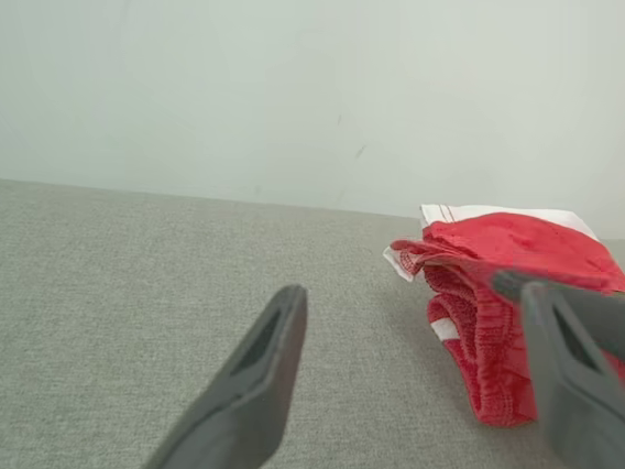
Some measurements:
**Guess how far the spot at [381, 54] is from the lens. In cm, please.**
63.3

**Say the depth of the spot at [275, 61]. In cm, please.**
62.8

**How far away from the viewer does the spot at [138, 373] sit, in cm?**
25.5

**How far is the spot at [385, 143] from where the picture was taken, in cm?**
68.0

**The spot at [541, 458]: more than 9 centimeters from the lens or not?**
Yes

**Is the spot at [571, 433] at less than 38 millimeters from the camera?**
No

